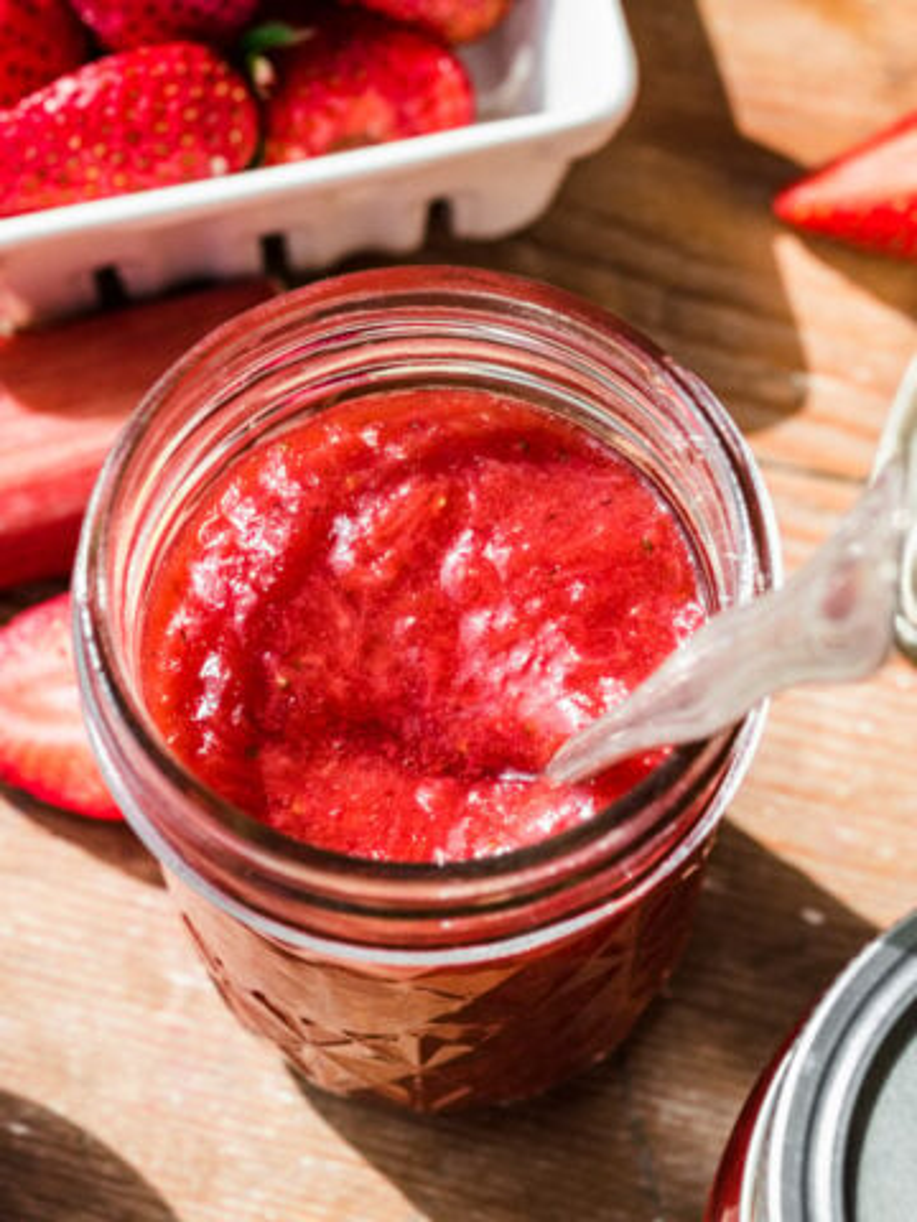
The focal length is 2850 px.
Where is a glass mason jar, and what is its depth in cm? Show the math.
Location: (396, 925)
Edges: (396, 276), (441, 1108)
Span in pixels = √((441 − 396)² + (1108 − 276)²) = 833 px
Actual span ≈ 8.8 cm
Distance = focal length × actual span / span in pixels = 2850 × 8.8 / 833 = 30.1 cm
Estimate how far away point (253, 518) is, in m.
0.310
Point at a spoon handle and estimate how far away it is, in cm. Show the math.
Location: (767, 642)
Edges: (566, 782), (902, 528)
Span in pixels = √((902 − 566)² + (782 − 528)²) = 421 px
Actual span ≈ 3.8 cm
Distance = focal length × actual span / span in pixels = 2850 × 3.8 / 421 = 25.7 cm
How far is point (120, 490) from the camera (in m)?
0.292
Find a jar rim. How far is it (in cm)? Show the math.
Location: (319, 306)
Edges: (100, 749), (706, 388)
Span in pixels = √((706 − 100)² + (749 − 388)²) = 705 px
Actual span ≈ 7.1 cm
Distance = focal length × actual span / span in pixels = 2850 × 7.1 / 705 = 28.7 cm
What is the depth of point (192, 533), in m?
0.313
